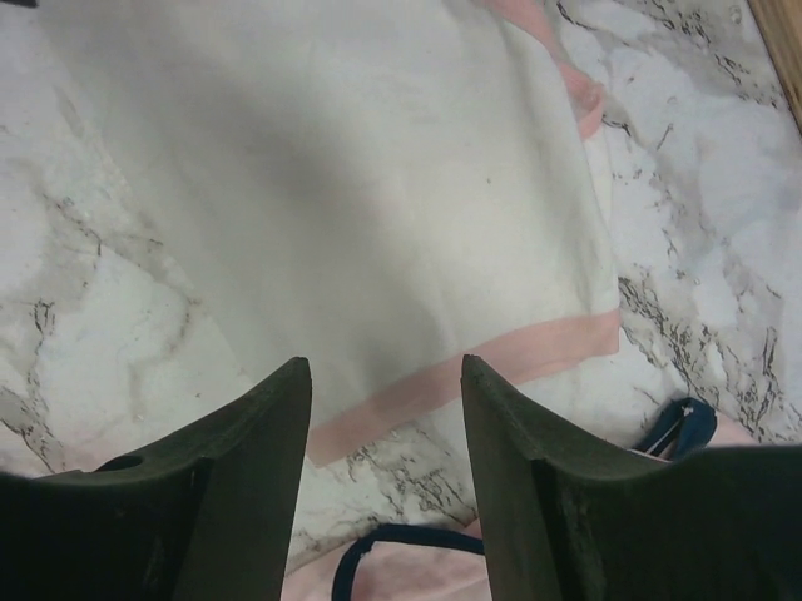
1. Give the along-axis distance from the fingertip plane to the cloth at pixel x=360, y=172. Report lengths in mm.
~81 mm
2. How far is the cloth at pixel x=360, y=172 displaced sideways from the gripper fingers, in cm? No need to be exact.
1 cm to the left
